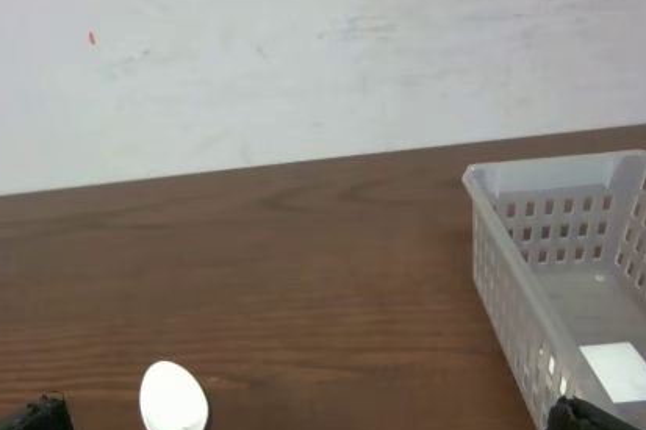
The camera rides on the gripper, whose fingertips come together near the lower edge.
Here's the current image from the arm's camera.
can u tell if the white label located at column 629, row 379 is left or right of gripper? right
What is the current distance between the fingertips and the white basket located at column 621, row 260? 33.9 cm
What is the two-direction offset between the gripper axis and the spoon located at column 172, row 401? left: 8.0 cm / down: 15.0 cm
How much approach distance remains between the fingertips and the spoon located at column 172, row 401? 16.7 cm
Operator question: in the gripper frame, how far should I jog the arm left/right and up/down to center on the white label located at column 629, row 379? right: 18.9 cm / down: 12.6 cm
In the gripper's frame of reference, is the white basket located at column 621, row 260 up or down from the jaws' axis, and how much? down: 9.1 cm
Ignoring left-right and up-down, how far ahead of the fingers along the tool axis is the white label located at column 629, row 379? 15.8 cm
